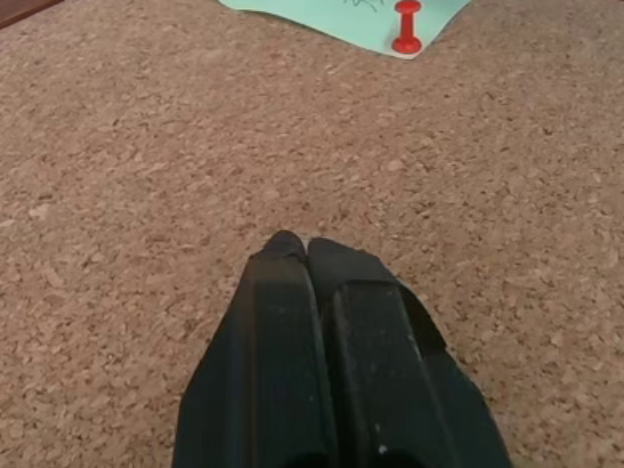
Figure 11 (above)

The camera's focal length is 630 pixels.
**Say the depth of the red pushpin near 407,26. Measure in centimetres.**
16.2 cm

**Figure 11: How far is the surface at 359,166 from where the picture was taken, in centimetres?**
13.5 cm

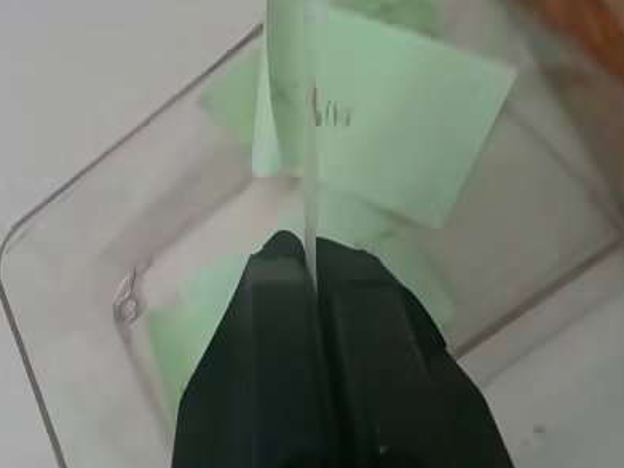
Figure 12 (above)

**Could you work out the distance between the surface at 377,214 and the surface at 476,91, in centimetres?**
4.4 cm

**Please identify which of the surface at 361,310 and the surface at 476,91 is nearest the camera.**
the surface at 361,310

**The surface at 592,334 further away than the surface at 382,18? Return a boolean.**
false

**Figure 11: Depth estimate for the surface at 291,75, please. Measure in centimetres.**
15.9 cm

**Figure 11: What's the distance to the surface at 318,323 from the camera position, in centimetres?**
7.4 cm

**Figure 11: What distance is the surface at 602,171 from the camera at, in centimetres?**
13.4 cm

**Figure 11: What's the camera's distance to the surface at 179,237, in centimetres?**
12.1 cm

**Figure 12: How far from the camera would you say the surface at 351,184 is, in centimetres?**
18.0 cm

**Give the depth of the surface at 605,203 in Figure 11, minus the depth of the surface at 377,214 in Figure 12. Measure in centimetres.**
-5.7 cm

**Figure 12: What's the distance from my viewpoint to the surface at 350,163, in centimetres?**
17.7 cm

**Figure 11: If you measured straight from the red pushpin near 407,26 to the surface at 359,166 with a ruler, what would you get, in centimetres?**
5.0 cm

